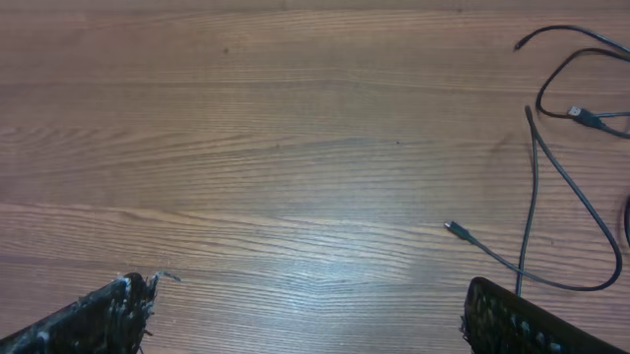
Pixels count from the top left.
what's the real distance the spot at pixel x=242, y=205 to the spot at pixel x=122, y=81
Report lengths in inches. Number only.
12.3
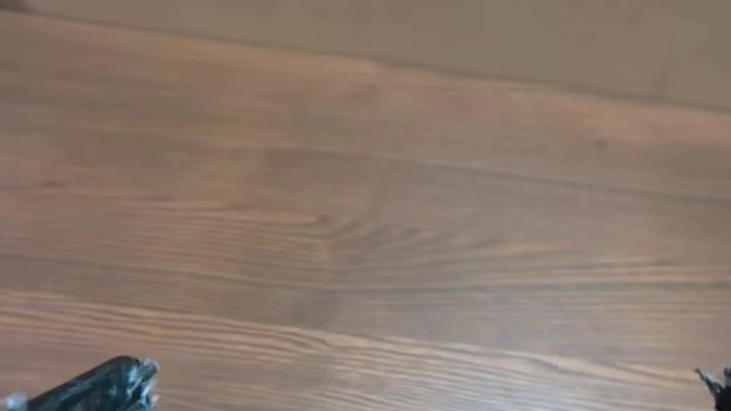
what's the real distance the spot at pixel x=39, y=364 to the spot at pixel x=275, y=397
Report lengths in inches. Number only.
7.5
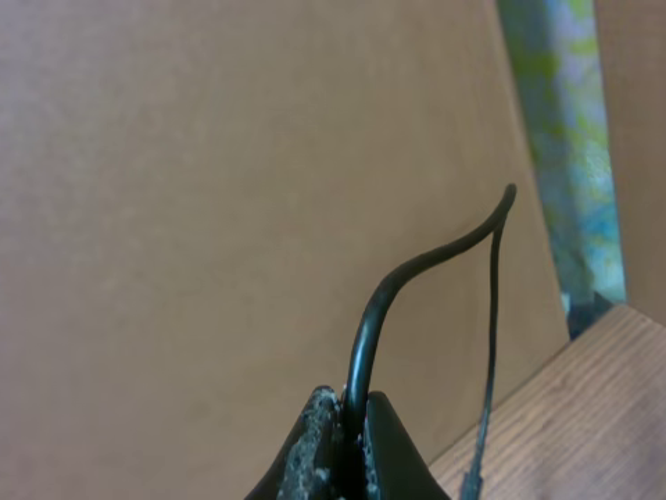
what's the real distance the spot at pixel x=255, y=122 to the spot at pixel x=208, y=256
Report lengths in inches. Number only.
3.2
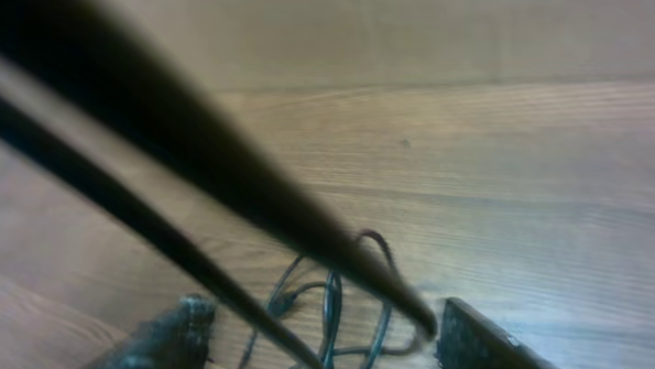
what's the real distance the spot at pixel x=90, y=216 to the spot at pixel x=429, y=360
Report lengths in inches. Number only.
20.4
